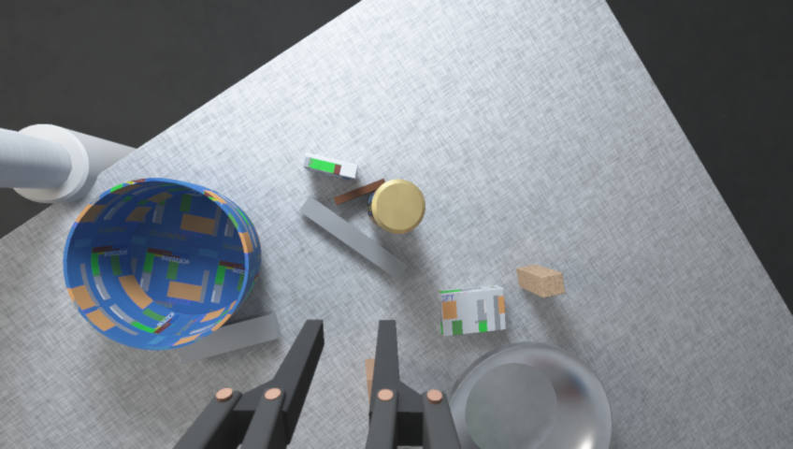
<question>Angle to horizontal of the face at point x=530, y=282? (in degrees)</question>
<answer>90</answer>
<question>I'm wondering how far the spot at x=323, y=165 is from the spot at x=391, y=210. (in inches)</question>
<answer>4.9</answer>
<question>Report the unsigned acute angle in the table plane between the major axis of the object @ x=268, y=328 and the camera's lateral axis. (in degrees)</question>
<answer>13</answer>
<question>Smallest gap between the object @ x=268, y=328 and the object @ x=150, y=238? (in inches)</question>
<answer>0.4</answer>
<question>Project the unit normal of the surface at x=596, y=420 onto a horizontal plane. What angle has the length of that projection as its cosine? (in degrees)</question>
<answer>30</answer>
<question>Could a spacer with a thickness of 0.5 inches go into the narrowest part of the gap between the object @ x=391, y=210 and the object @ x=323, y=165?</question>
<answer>Yes</answer>
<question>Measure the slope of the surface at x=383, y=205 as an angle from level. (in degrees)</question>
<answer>0</answer>
